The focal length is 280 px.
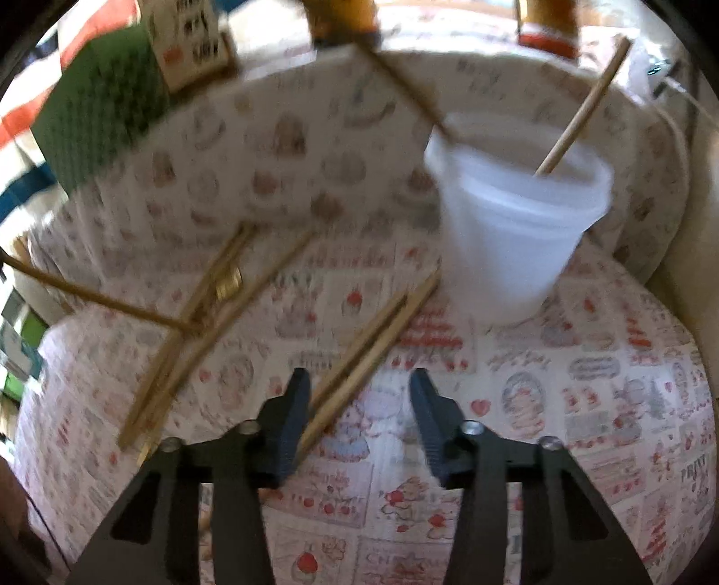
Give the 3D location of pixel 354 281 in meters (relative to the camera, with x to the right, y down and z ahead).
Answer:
(-0.004, -0.016, 0.198)

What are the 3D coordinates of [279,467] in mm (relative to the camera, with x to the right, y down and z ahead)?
(-23, 46, 66)

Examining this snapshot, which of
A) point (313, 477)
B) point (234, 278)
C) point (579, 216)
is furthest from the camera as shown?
point (234, 278)

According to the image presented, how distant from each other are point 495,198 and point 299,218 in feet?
0.627

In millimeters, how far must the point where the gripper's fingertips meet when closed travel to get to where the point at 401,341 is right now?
44

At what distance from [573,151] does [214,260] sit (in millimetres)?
301

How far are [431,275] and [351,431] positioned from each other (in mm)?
117

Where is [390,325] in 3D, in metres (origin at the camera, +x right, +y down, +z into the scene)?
(0.019, 0.013, 0.170)

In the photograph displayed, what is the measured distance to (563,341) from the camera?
0.463 feet

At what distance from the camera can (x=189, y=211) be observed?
23.1cm

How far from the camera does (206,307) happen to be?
0.674 feet

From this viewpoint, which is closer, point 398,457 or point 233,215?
point 398,457

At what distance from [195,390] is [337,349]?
10.6cm

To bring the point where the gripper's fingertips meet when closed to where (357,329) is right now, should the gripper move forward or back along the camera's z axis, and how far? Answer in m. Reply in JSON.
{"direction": "forward", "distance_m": 0.043}

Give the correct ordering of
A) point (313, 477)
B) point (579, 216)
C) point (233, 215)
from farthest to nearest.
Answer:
point (233, 215) → point (313, 477) → point (579, 216)

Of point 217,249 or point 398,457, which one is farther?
point 217,249

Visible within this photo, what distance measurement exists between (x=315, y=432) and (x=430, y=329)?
0.296ft

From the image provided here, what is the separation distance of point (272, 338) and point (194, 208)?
0.166m

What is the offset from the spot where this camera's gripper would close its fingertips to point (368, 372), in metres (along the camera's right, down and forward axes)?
(0.004, 0.003, 0.025)

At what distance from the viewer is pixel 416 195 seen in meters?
0.214

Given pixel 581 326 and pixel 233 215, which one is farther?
pixel 233 215

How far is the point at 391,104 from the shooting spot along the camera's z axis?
0.154 metres

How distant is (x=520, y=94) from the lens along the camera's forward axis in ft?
0.415

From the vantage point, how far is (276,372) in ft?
0.533

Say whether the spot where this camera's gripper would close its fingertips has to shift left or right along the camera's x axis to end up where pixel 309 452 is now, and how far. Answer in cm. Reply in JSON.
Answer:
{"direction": "left", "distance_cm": 2.7}

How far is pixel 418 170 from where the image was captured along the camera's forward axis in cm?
19.5

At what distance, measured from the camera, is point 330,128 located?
6.78 inches
